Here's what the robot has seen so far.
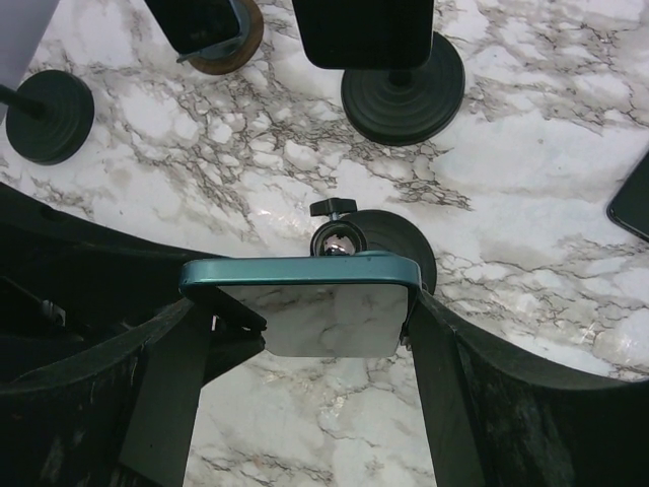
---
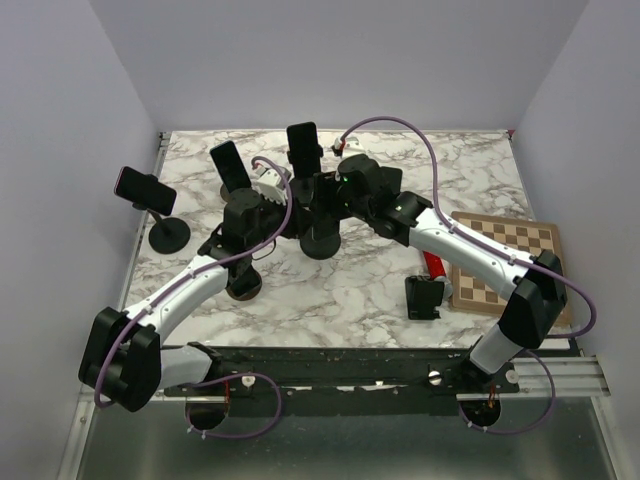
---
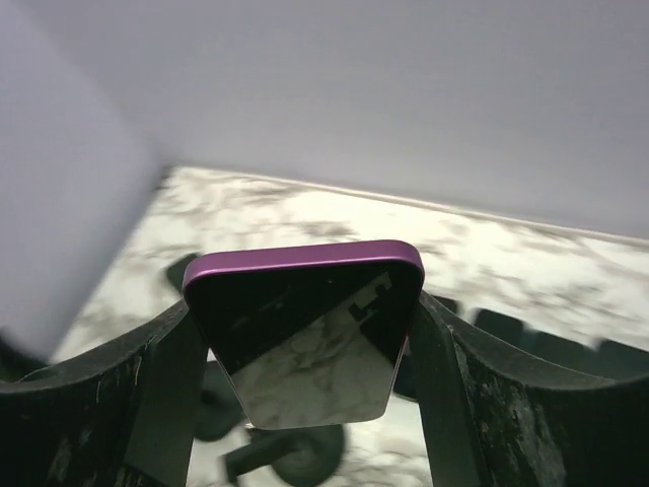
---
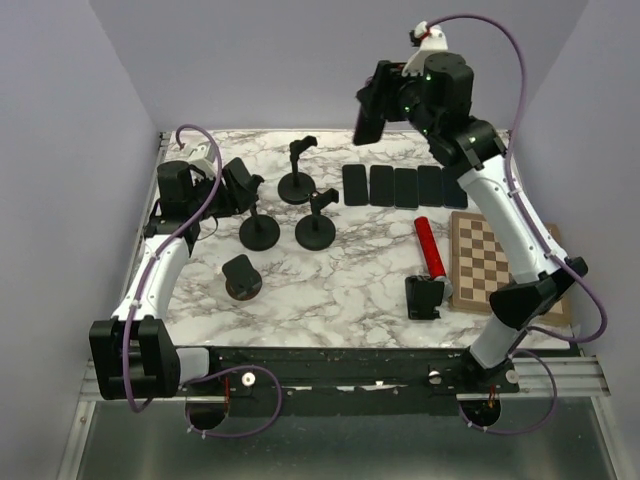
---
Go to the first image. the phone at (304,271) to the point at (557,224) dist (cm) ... 29.5
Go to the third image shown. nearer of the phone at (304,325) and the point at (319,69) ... phone at (304,325)
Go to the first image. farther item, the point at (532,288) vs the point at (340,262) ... point at (532,288)
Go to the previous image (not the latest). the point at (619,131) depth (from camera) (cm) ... 42.8
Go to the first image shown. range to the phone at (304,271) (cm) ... 10.6
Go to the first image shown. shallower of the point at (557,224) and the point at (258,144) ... point at (557,224)
